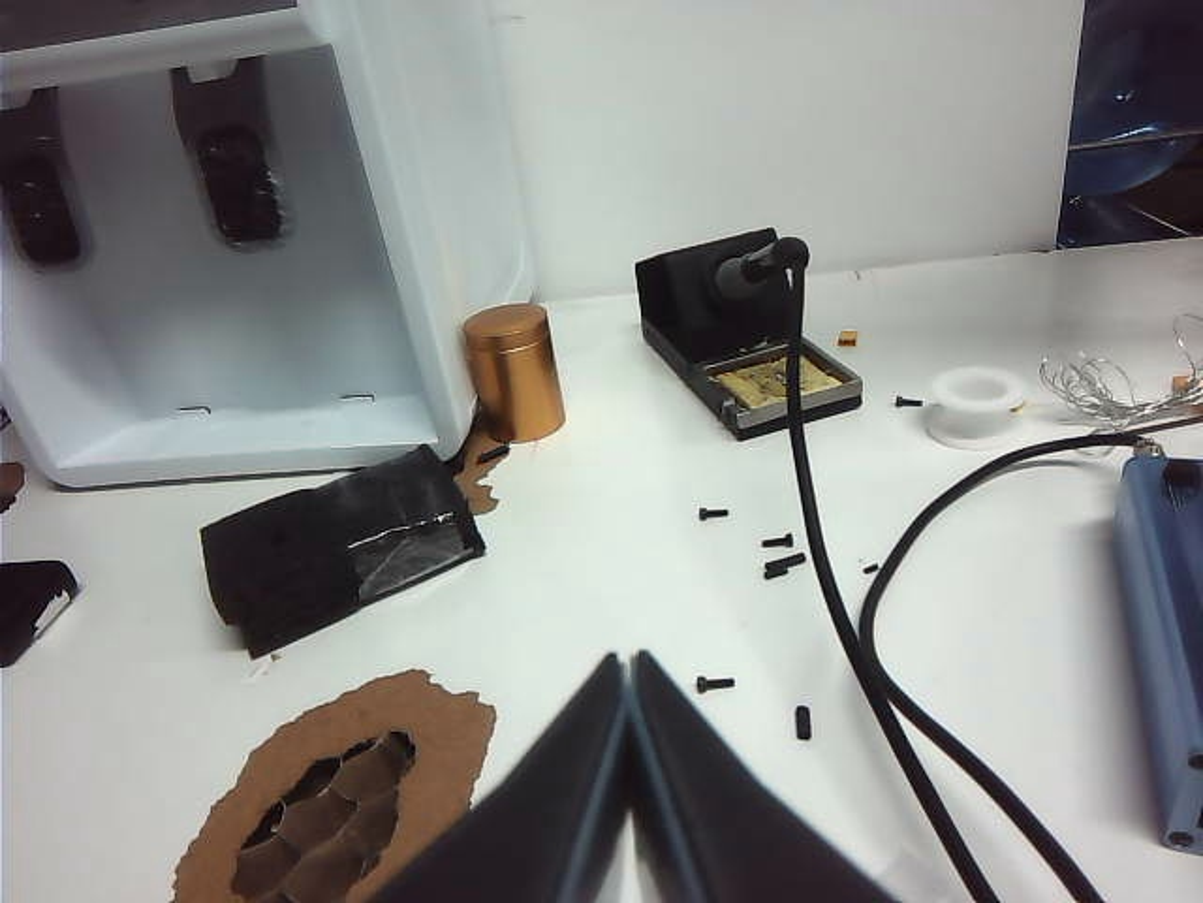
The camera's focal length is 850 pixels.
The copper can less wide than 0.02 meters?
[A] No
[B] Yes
[A] No
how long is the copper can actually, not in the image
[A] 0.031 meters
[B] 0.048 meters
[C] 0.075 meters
[C] 0.075 meters
